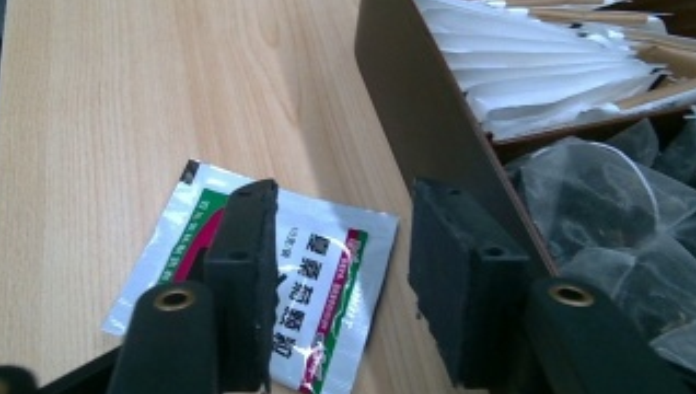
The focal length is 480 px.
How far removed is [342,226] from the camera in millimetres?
176

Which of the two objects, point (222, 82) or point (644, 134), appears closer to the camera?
point (644, 134)

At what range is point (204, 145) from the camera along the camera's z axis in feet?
0.632

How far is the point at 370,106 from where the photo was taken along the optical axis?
0.212m

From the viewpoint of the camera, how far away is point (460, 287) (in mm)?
78

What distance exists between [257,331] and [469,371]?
0.035 meters

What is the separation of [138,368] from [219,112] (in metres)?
0.162

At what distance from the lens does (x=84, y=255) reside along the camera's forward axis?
6.50 inches

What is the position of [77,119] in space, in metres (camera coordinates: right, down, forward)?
(-0.117, -0.033, 0.194)

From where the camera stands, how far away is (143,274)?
16.2 centimetres

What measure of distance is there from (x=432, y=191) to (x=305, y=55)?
14.7 cm

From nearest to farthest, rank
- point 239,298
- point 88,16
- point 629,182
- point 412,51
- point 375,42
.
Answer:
point 239,298 < point 629,182 < point 412,51 < point 375,42 < point 88,16

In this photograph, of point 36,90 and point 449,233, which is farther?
point 36,90

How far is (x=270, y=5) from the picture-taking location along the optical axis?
23.8 cm

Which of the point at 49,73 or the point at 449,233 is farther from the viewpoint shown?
the point at 49,73

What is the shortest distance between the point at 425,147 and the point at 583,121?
47 millimetres

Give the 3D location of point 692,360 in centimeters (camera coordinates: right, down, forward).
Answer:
(7.8, 3.7, 11.6)

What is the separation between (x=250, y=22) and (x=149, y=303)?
19.5 centimetres

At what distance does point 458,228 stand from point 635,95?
0.112 m

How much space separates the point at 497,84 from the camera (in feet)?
0.498

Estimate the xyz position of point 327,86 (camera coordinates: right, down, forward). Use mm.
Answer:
(-10, -50, 215)

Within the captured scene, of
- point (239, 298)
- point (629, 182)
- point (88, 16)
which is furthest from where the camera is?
point (88, 16)

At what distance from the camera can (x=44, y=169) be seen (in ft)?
0.592
